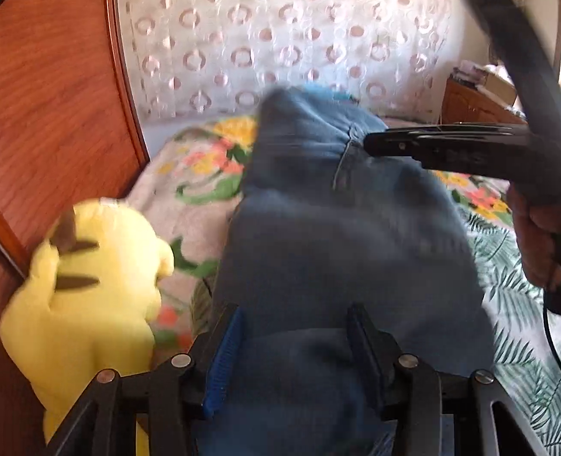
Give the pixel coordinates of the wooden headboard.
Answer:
[44,107]

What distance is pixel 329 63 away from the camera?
1508mm

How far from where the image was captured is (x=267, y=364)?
0.338ft

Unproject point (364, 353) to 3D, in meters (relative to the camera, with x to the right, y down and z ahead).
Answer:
(0.029, 0.043, 0.081)

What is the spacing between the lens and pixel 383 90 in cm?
159.3

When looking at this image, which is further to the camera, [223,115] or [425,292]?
[223,115]

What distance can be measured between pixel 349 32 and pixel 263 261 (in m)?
1.839

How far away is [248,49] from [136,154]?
1.060 metres

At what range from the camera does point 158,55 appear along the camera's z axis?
1.344 m

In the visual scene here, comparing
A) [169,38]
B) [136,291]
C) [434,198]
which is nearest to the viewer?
[434,198]

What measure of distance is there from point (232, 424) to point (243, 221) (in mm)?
113

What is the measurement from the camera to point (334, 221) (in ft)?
0.483

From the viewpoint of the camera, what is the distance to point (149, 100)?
5.094 ft

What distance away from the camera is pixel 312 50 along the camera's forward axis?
144.5 cm

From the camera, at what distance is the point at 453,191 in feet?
2.507

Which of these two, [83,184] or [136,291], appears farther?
[83,184]

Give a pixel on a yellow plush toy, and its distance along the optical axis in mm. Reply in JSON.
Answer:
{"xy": [95, 284], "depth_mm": 303}

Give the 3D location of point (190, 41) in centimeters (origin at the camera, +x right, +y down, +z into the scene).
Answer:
(-58.4, -119.2, 131.8)

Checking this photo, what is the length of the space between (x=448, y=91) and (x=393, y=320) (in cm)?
220.3

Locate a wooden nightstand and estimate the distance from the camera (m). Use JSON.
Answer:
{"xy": [474, 103], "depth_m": 1.331}

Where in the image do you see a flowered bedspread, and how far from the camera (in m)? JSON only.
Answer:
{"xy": [198, 180], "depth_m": 0.696}
